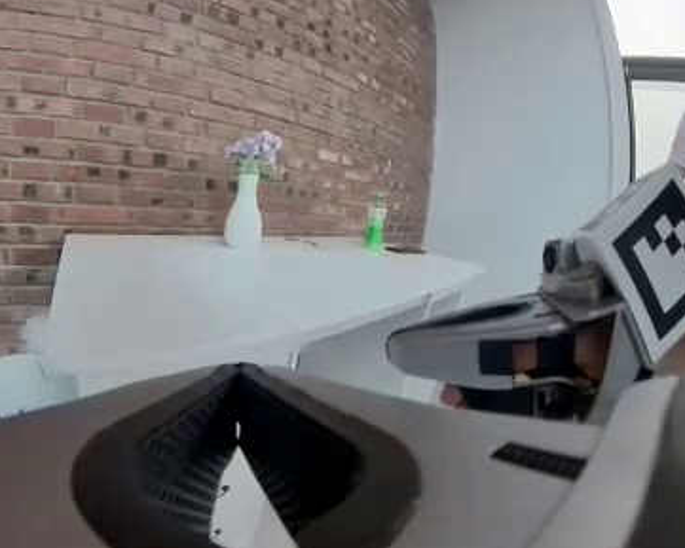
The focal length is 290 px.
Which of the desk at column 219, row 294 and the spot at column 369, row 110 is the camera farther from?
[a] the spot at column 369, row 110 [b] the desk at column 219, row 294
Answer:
a
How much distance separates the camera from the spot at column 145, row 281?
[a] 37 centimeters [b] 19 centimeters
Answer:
a
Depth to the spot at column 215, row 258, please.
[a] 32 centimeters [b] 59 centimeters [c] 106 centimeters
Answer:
b
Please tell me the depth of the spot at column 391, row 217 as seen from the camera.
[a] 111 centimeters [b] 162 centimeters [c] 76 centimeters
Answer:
b
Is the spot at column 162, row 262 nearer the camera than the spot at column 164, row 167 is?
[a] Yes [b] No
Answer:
a
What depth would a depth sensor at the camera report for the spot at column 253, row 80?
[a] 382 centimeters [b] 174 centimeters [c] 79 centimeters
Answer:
c
